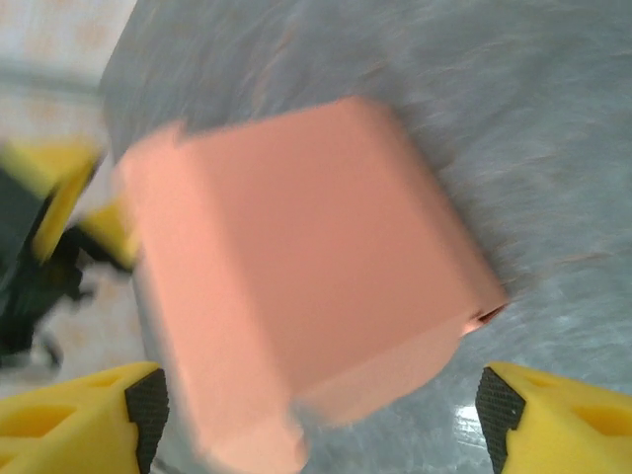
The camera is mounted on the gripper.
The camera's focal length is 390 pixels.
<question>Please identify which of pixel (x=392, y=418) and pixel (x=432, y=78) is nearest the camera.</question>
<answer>pixel (x=432, y=78)</answer>
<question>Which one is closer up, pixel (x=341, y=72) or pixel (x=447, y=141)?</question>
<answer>pixel (x=447, y=141)</answer>
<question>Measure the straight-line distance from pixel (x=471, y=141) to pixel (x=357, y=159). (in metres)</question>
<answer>approximately 0.070 meters</answer>
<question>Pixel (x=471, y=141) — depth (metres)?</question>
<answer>approximately 0.226 meters</answer>
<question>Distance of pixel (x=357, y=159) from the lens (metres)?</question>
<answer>approximately 0.215 meters</answer>
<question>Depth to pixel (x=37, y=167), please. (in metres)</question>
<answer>approximately 0.198 meters</answer>
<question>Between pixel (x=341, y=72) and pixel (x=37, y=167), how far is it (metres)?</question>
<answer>approximately 0.209 meters</answer>
